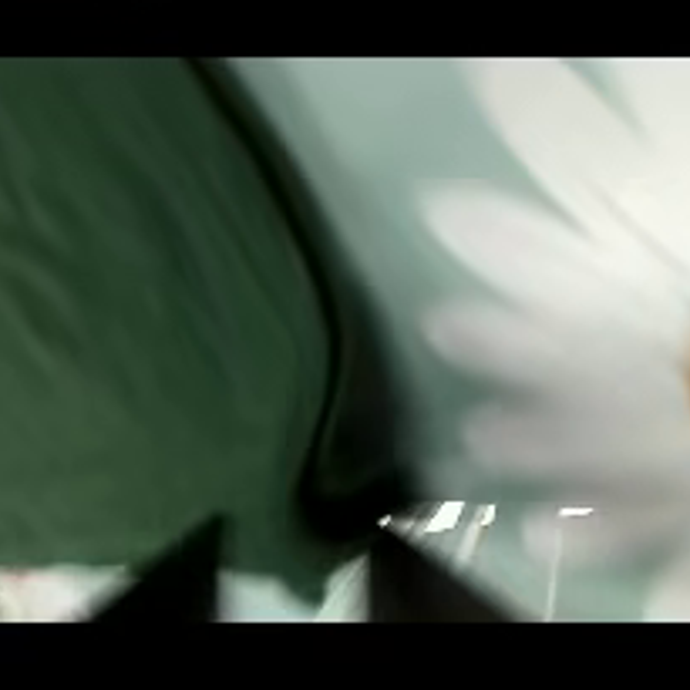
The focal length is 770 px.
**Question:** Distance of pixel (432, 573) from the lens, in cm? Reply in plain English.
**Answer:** The range from the camera to pixel (432, 573) is 15.1 centimeters.

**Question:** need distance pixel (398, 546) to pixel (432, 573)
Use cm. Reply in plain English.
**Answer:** The distance separating pixel (398, 546) and pixel (432, 573) is roughly 1.5 centimeters.

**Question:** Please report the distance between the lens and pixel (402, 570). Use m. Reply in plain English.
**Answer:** Measured from the camera, pixel (402, 570) is 0.154 meters away.

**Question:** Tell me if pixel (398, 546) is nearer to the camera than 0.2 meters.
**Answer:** Yes

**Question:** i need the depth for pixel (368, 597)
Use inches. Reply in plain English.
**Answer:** The depth of pixel (368, 597) is 6.8 inches.

